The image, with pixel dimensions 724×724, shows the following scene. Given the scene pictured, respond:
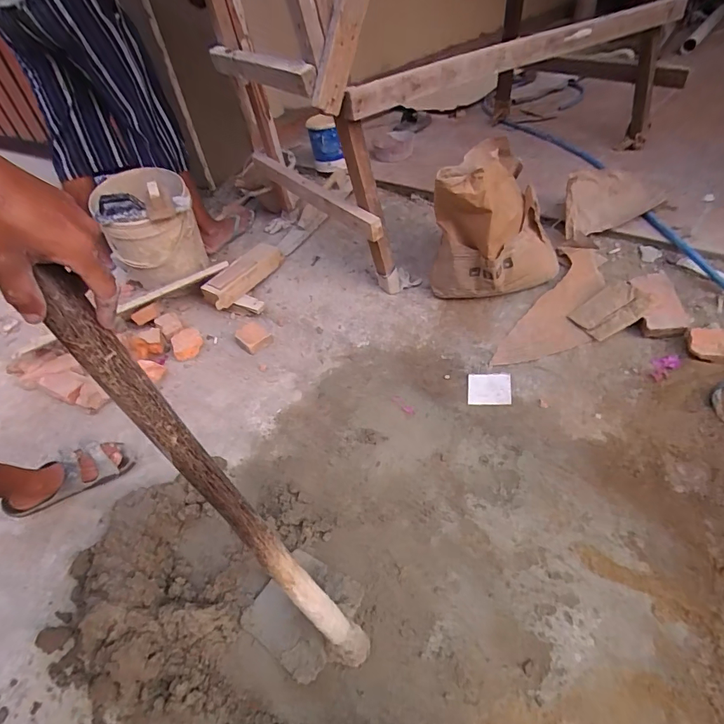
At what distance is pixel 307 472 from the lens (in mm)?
994

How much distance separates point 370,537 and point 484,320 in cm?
65.1

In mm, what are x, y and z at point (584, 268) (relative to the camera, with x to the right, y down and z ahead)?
(614, -257, 1172)

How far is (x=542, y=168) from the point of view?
1492 millimetres

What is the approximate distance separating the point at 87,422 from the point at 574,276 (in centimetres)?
139.9

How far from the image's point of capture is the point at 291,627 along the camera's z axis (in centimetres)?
75.2

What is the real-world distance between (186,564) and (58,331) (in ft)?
2.126

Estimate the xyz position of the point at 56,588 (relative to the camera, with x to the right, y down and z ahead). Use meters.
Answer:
(-0.604, 0.447, 0.839)

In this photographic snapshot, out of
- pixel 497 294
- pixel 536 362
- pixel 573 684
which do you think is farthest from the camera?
pixel 497 294

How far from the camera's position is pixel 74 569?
0.826m

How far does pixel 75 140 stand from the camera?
1.381 meters

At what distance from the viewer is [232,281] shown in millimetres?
1426

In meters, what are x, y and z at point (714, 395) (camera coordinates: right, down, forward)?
(0.726, 0.070, 0.874)

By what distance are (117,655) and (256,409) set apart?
0.585 m

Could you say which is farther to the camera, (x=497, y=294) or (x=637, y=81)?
(x=637, y=81)

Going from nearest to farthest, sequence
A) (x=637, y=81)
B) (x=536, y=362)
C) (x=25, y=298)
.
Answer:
(x=25, y=298), (x=536, y=362), (x=637, y=81)

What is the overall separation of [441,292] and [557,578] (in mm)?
774

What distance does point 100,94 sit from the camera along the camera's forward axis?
134.2cm

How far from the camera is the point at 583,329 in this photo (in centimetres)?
106.3

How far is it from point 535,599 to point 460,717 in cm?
22.8

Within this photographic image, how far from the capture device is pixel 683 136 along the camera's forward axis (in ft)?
4.496

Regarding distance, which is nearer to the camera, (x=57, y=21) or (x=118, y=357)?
(x=118, y=357)

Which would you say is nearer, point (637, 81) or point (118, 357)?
point (118, 357)
